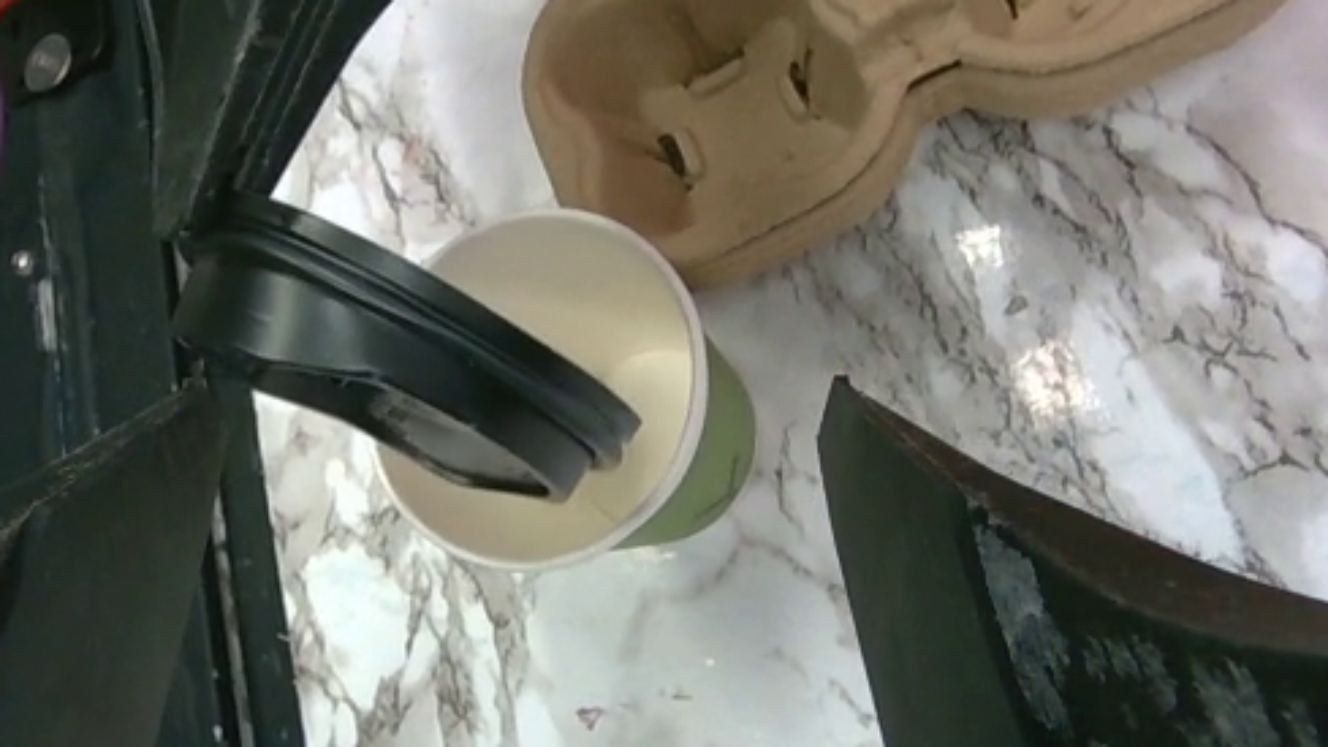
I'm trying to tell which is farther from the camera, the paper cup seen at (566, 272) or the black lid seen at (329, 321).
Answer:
The paper cup.
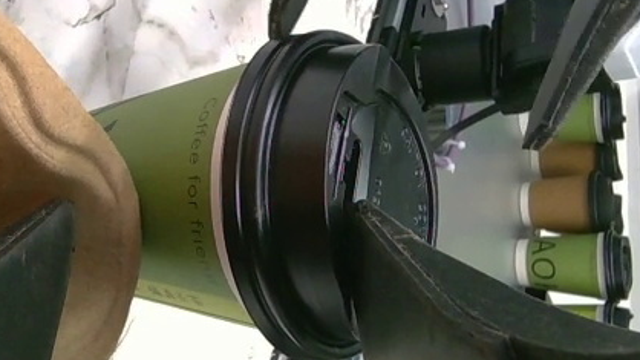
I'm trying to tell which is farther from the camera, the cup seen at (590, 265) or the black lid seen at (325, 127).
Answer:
The cup.
